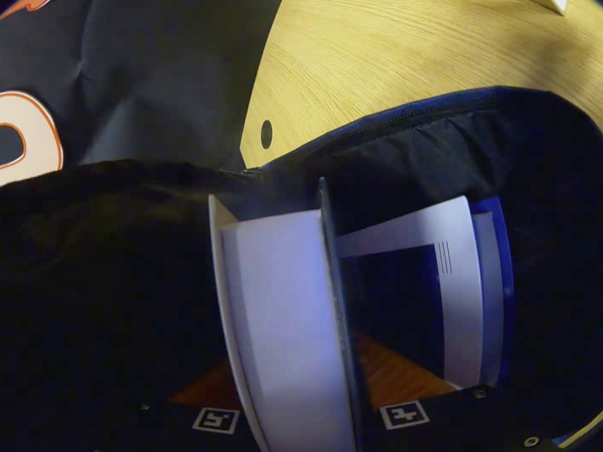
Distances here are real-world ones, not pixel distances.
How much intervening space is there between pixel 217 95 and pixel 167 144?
6.21 inches

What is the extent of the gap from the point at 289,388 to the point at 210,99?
59.8 cm

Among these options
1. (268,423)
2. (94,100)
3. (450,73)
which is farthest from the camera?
(94,100)

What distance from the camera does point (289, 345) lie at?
0.253 feet

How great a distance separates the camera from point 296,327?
7.9cm

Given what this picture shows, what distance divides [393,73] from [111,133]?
521 mm

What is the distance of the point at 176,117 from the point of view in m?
0.510

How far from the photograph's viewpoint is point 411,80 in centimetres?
18.7

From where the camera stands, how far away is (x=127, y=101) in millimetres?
431

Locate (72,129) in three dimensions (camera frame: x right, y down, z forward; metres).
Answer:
(-0.448, -0.231, 0.375)

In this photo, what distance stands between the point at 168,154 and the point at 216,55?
25.8cm

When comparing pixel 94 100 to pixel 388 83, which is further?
pixel 94 100

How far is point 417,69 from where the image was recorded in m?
0.178

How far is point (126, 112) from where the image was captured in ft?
1.443

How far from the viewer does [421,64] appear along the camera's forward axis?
172mm

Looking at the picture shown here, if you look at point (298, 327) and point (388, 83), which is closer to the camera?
point (298, 327)

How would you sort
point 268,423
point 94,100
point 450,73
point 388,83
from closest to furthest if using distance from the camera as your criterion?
point 268,423
point 450,73
point 388,83
point 94,100

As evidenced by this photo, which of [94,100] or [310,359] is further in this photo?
[94,100]

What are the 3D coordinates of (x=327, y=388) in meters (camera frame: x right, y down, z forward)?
(0.009, 0.058, 0.073)

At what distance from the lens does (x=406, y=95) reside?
0.196 meters

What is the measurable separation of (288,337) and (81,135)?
0.591 meters

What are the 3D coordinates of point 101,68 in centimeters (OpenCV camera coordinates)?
(-35.5, -33.7, 32.1)

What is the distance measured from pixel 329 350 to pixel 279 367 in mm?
17
